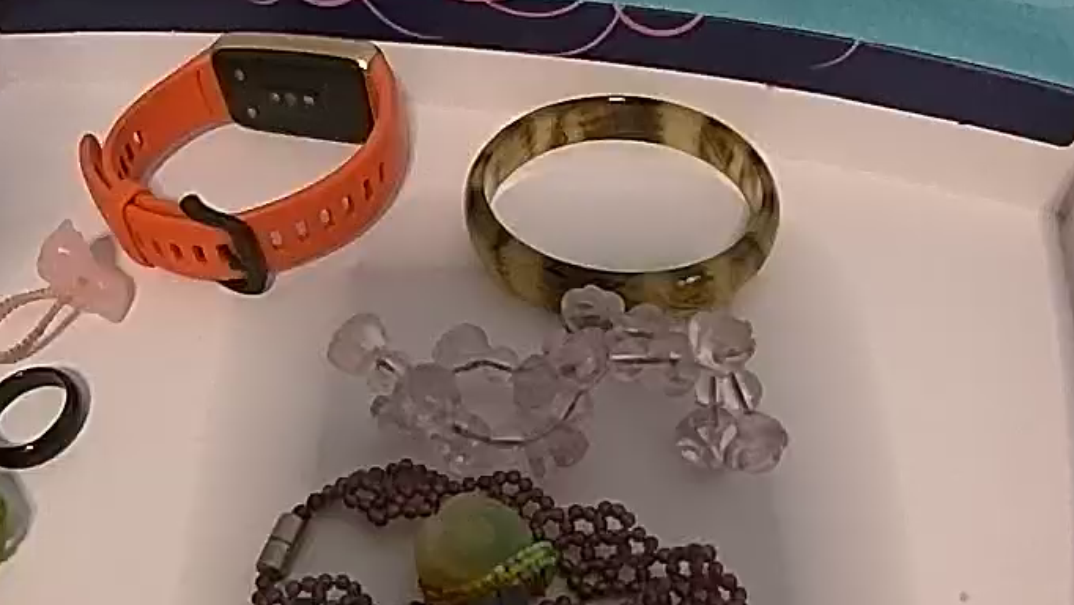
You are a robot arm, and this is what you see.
lens-to-orange watch @ (265,84) distance:
21.1 centimeters
gripper opening for the orange watch @ (265,84):
6.6 centimeters
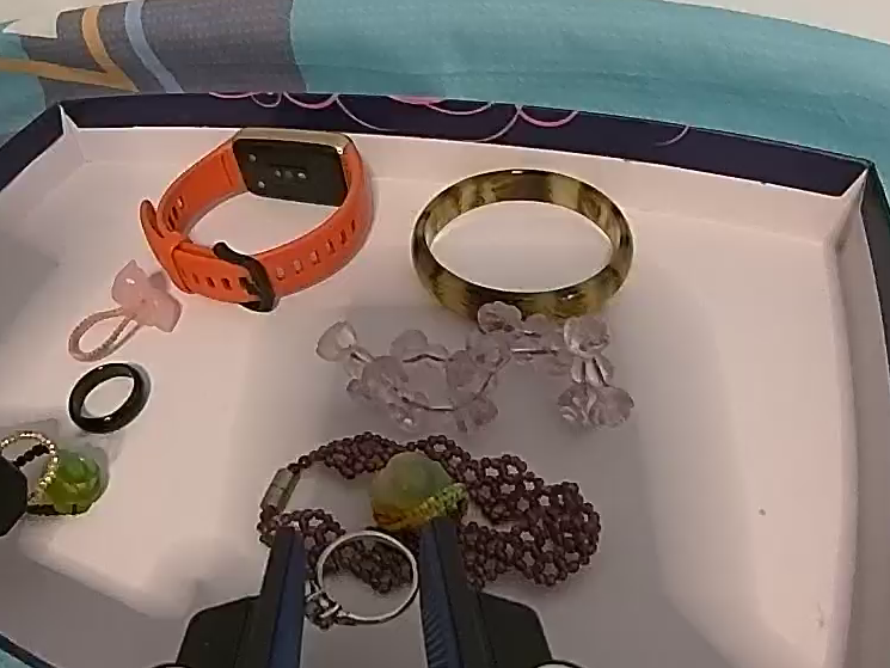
lens-to-orange watch @ (276,164) distance:
22.8 centimeters
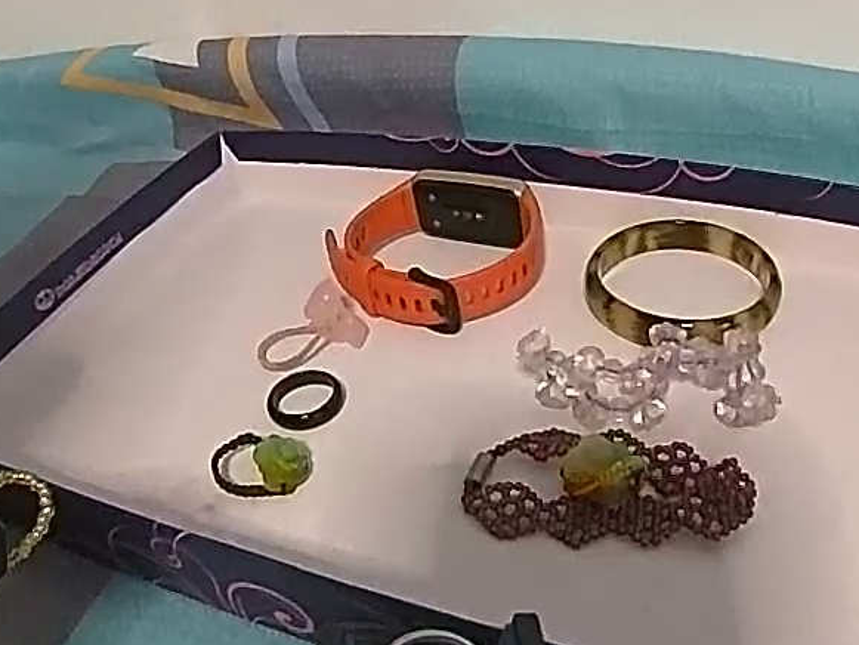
lens-to-orange watch @ (476,209) distance:
30.3 centimeters
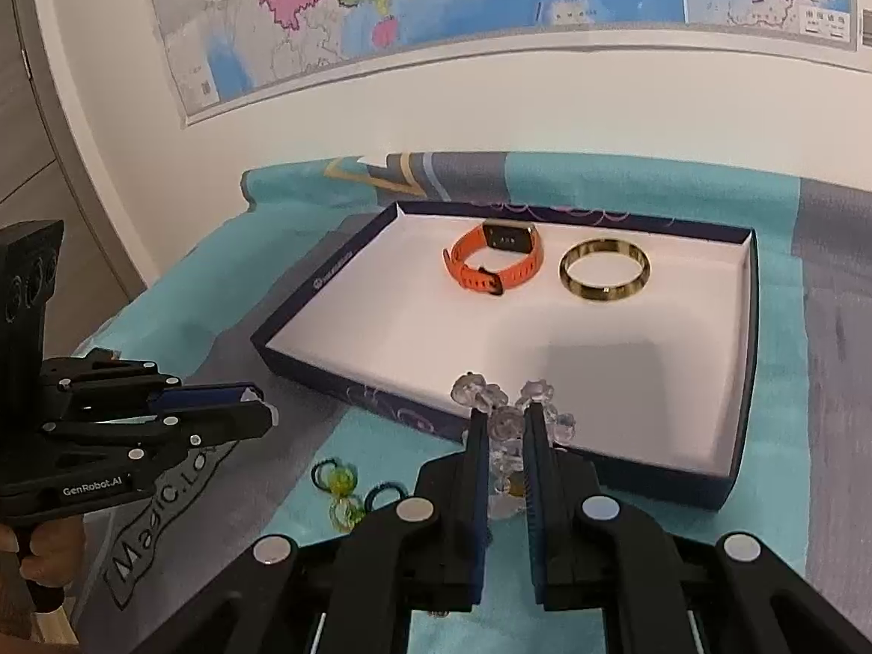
lens-to-orange watch @ (497,234) distance:
34.5 centimeters
